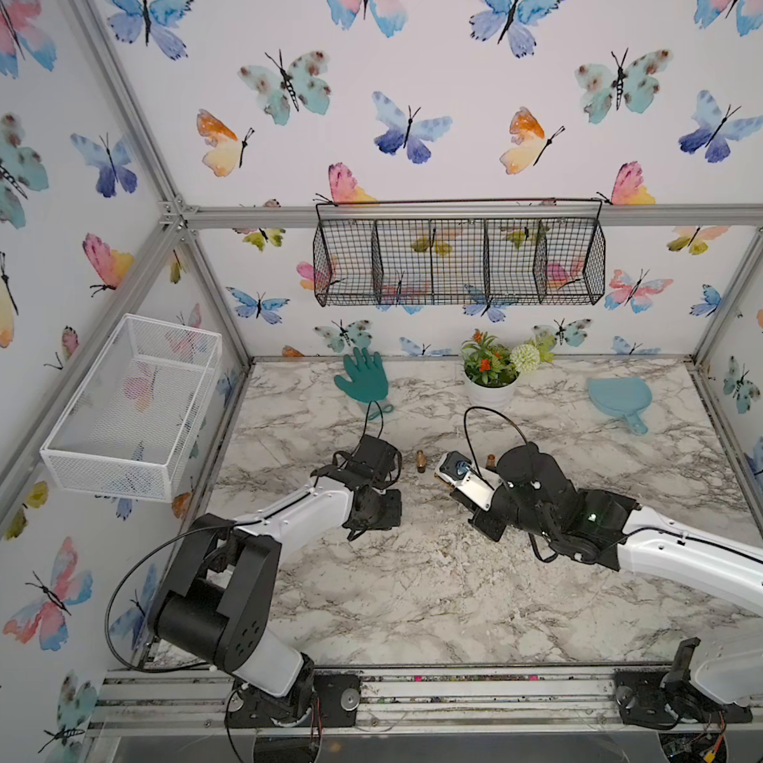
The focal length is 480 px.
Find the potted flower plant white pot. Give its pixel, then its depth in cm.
(492, 370), 100.6 cm
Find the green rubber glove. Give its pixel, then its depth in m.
(367, 383), 1.189 m
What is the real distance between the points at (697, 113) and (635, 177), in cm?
13.3
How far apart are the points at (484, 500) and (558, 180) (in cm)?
65.0
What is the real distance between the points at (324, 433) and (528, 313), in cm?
56.8
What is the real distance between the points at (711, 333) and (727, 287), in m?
0.13
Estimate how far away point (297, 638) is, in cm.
81.5
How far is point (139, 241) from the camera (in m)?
0.89
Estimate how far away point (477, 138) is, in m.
0.87
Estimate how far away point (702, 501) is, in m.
0.98
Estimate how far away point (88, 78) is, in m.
0.75
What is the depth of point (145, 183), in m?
0.88
